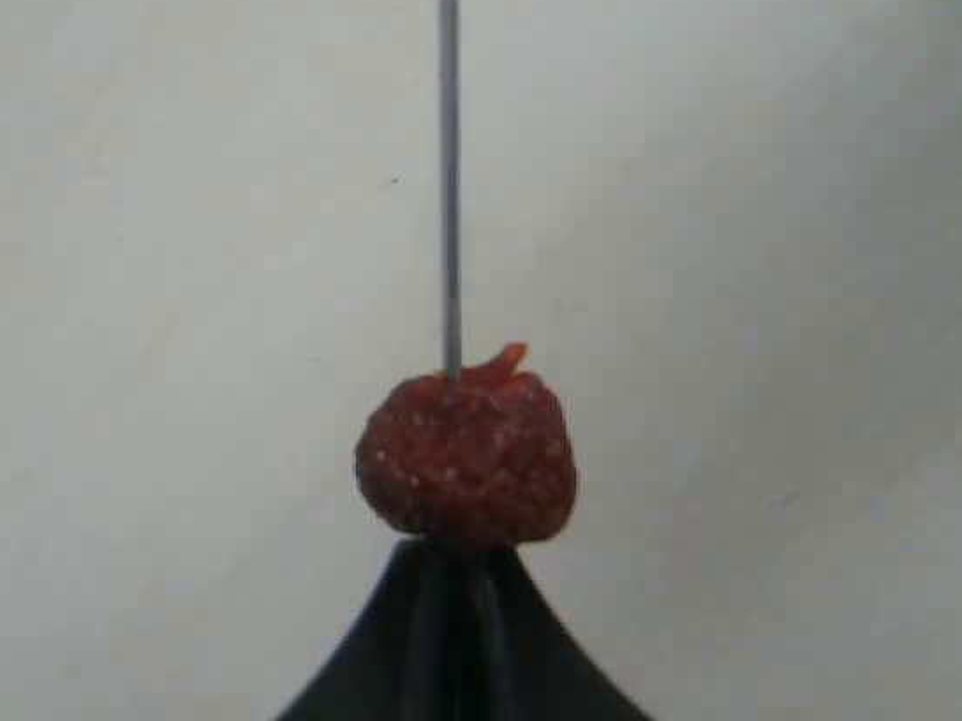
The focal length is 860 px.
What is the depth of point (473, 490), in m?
0.10
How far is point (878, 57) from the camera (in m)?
0.21
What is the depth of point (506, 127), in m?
0.24
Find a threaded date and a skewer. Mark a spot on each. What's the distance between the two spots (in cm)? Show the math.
Threaded date: at (466, 460), depth ≈ 10.4 cm
Skewer: at (448, 164), depth ≈ 24.4 cm
Difference in the image plane ≈ 6.9 cm
Depth difference = 24.4 - 10.4 = 14.0 cm
Distance = √(difference in the image plane² + depth difference²) = √(6.9² + 14.0²) = 15.6 cm
